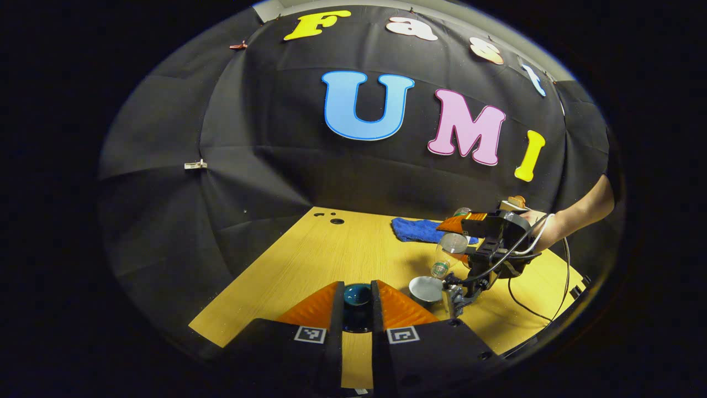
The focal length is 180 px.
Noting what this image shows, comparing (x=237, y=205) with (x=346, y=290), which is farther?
(x=237, y=205)

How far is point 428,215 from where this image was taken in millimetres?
742

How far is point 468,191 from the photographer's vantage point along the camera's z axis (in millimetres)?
665

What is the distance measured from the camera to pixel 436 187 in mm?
675

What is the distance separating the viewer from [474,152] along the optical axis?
0.579 m

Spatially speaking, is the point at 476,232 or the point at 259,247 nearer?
the point at 476,232

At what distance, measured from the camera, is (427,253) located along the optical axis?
19.10 inches

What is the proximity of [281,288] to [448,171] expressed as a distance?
0.720m

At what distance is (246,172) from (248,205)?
16.5 centimetres

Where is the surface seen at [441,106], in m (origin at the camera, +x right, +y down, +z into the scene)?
(0.335, -0.412, 0.519)

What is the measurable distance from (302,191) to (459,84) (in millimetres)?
874

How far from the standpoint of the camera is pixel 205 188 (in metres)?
0.478

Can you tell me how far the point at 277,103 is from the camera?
0.542 metres

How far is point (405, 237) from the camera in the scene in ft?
1.861

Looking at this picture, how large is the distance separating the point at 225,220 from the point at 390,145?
0.739 meters

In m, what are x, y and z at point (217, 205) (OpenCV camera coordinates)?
(-0.537, 0.018, 0.534)

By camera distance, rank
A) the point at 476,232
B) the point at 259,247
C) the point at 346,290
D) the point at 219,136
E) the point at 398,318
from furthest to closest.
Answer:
the point at 259,247
the point at 219,136
the point at 476,232
the point at 346,290
the point at 398,318

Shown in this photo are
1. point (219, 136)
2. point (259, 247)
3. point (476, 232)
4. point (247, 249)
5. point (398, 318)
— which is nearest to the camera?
point (398, 318)

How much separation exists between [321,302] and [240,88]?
84.1 cm

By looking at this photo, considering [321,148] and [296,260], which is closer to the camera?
[296,260]

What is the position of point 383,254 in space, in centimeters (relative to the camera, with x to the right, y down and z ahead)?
(8.3, 17.2, 47.7)

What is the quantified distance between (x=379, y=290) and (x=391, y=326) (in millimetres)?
48

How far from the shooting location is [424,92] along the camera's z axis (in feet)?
1.641
